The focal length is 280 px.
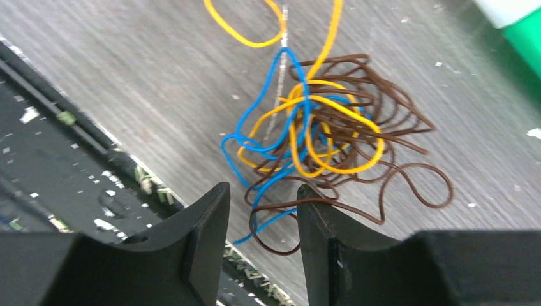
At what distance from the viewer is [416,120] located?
173 mm

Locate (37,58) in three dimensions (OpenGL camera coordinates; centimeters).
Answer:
(-12.9, 5.5, -15.3)

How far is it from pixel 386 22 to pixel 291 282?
17.2 cm

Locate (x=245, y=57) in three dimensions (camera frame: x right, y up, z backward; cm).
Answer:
(-1.2, 5.8, -16.2)

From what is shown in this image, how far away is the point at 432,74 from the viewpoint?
0.17 meters

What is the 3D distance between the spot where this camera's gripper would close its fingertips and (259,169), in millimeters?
19

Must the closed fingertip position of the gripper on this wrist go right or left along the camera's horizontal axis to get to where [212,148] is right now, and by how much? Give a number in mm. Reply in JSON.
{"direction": "left", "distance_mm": 30}

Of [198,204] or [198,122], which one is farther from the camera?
[198,122]

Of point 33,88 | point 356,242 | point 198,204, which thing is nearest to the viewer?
point 356,242

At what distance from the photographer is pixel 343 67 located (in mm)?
166

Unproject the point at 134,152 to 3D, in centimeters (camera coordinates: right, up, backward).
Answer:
(-7.8, 0.3, -16.2)

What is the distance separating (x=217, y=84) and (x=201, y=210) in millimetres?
86

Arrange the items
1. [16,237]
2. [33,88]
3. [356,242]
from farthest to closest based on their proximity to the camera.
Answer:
[33,88]
[356,242]
[16,237]

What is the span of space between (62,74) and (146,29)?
0.05m

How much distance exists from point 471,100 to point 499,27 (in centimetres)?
4.4

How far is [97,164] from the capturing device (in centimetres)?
16.1

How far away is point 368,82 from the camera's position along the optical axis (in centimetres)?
16.4

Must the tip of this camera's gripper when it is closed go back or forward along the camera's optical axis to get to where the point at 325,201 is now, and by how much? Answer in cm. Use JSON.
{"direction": "back", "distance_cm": 3.4}

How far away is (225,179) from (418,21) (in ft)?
0.50

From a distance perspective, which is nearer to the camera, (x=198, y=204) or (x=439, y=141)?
(x=198, y=204)

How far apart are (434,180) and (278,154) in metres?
0.10

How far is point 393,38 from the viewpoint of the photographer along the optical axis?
16.7cm

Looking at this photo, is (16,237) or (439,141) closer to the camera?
(16,237)

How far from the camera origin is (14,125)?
6.07 inches

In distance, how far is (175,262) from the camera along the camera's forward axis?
0.198 ft

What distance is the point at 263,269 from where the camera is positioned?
174 millimetres

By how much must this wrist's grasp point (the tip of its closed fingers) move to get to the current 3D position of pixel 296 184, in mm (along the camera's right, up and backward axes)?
(21, 1, -21)
